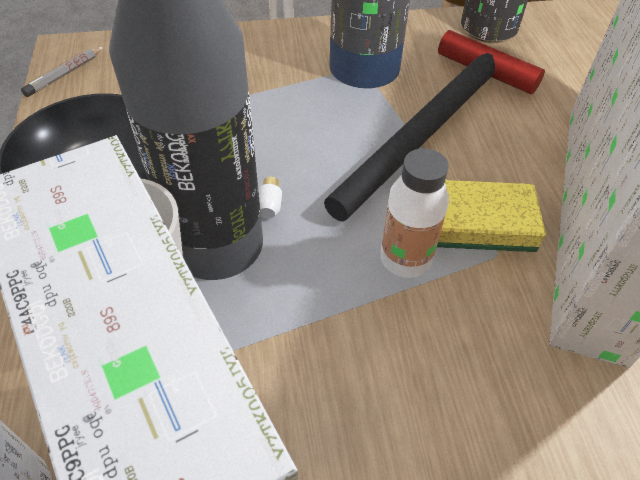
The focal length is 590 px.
Q: Estimate the camera's range to the spot at (101, 33). [meters] No need to be exact.
A: 0.67 metres
Q: Report the depth value at the hammer at (433, 116). [meters] No need to be exact.
A: 0.55 metres
Q: please estimate depth for the plug at (270, 197)
[meters] No need to be exact.
A: 0.49 metres
Q: How far is the sponge at (492, 217) from the spot at (418, 141) in meters? No need to be exact.
A: 0.11 metres
Q: Report the depth value at the pencil at (59, 72). [meters] No need to be exact.
A: 0.61 metres
Q: Work out how much farther the sponge at (492, 217) lies from the camera than the spot at (133, 3) does. [meters] No need to be exact.
A: 0.17 metres
